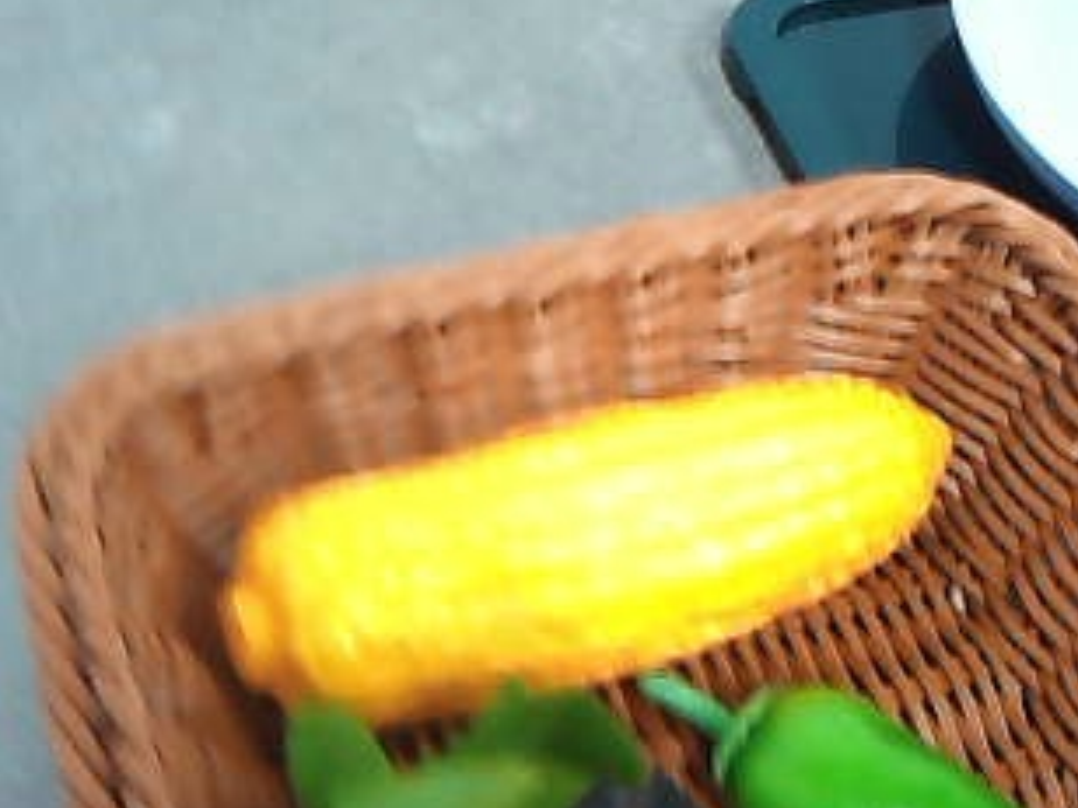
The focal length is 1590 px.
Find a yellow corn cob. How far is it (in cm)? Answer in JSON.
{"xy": [596, 543], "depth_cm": 26.3}
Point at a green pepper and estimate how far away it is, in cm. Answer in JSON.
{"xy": [831, 785], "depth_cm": 25.6}
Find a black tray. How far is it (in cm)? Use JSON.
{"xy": [845, 68], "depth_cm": 42.6}
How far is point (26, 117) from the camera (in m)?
0.392
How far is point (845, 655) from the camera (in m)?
0.308
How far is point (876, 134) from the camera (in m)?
0.411
